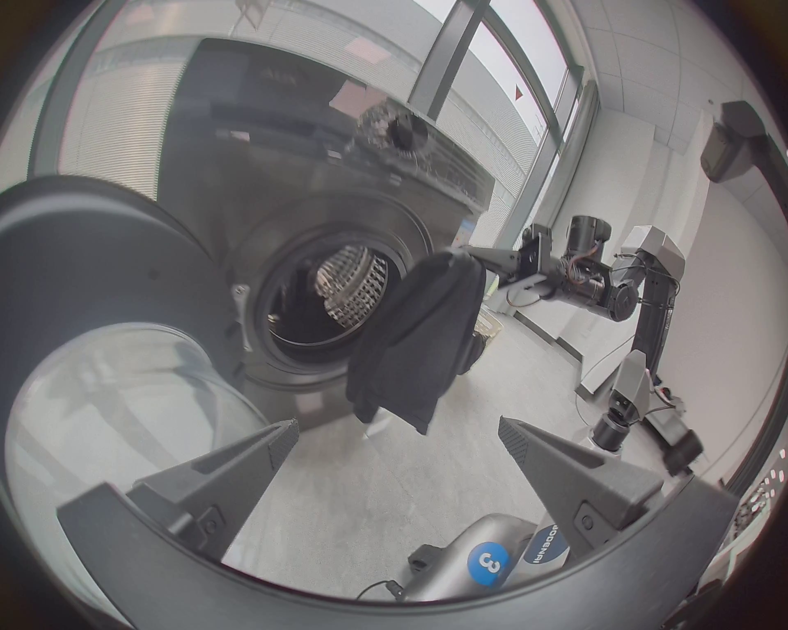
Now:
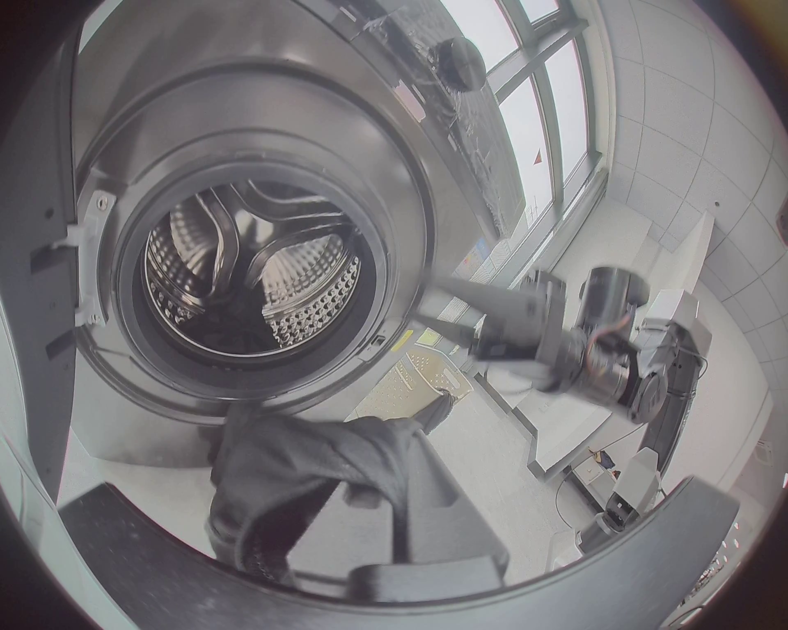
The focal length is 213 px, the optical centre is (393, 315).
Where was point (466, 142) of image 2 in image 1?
[428, 179]
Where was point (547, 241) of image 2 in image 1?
[555, 166]
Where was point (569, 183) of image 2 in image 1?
[559, 105]
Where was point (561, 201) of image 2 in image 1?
[556, 125]
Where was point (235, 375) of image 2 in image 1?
[328, 355]
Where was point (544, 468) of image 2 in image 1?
[591, 389]
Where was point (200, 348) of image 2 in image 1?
[302, 346]
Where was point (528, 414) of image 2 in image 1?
[571, 342]
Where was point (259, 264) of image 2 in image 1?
[311, 278]
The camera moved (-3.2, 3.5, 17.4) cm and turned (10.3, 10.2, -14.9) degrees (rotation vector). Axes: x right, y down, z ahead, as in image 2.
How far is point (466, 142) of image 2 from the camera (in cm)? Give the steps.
In image 1: (428, 179)
Lens distortion: too large to triangulate
Depth by eye ≈ 18.8 cm
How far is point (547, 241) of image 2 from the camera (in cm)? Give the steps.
In image 1: (555, 166)
Lens distortion: too large to triangulate
Depth by eye ≈ 177.7 cm
